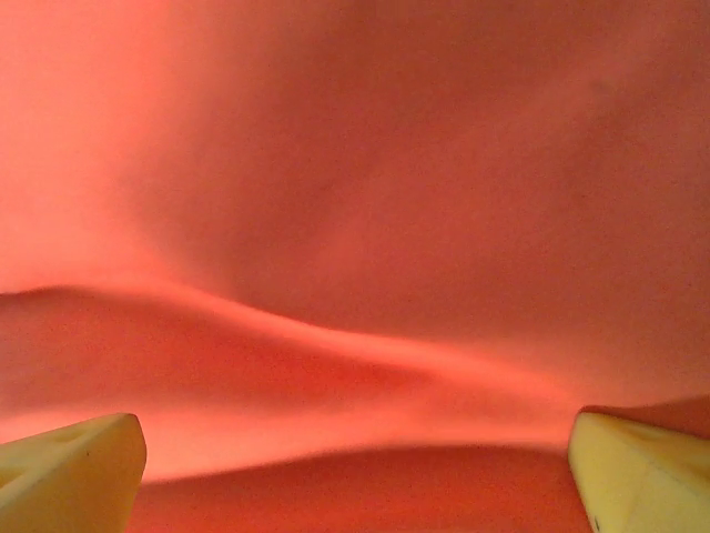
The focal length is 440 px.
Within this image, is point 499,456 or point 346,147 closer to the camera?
point 346,147

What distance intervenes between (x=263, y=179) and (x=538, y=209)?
50 mm

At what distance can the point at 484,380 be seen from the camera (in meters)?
0.087

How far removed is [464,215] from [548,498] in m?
0.070

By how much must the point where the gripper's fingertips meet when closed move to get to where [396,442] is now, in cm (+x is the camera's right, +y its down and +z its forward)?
(0.9, 0.4, 0.7)

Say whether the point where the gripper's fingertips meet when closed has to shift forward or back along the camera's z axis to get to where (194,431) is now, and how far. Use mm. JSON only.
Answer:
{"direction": "forward", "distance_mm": 25}

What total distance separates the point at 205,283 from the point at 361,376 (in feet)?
0.139

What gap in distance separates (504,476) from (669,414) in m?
0.037

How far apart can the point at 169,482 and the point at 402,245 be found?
0.101m

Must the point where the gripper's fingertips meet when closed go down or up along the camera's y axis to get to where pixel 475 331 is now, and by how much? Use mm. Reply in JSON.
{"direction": "up", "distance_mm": 24}

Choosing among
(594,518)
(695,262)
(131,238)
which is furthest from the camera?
(131,238)

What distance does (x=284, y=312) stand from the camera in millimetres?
94

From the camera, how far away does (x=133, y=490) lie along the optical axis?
0.296 feet

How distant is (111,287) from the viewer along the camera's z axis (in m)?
0.116

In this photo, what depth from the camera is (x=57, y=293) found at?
0.118 meters

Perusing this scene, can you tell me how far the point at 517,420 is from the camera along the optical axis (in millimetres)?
89

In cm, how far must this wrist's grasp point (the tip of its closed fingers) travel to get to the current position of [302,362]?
2.0

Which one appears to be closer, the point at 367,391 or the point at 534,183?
the point at 534,183

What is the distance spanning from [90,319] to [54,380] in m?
0.020

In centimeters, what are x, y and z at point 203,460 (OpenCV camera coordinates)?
(-4.2, 5.2, 12.0)

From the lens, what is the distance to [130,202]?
102 millimetres

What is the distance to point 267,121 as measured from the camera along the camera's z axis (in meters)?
0.077

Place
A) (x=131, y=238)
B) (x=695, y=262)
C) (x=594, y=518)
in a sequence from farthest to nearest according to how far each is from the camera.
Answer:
1. (x=131, y=238)
2. (x=594, y=518)
3. (x=695, y=262)

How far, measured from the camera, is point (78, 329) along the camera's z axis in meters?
0.119

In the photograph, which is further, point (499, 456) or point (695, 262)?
point (499, 456)

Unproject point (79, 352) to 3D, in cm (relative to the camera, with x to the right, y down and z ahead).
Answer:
(-7.6, 2.2, 11.9)

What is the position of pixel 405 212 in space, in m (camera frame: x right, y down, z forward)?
(0.009, -0.010, 0.077)
